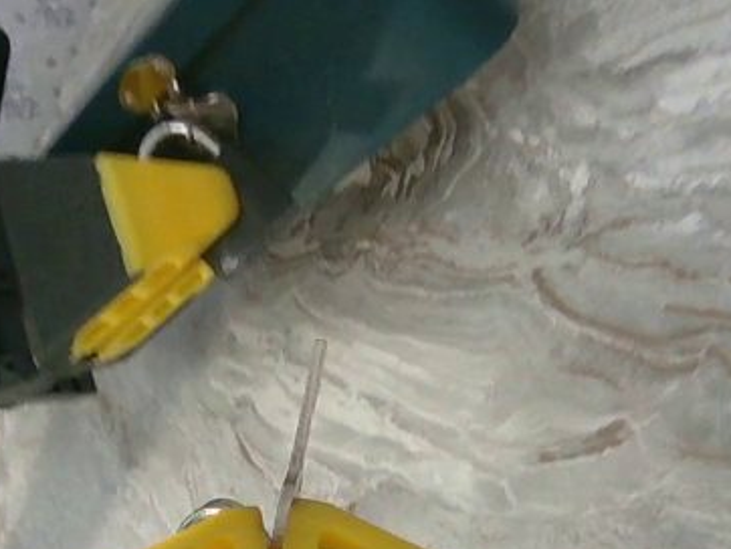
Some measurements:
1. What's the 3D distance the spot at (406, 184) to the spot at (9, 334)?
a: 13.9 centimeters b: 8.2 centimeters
a
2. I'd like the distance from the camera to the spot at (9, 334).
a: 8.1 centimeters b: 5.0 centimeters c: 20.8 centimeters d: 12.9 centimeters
c
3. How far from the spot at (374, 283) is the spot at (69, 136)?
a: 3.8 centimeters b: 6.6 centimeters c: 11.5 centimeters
c
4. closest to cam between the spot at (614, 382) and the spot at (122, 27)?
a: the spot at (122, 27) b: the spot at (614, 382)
b
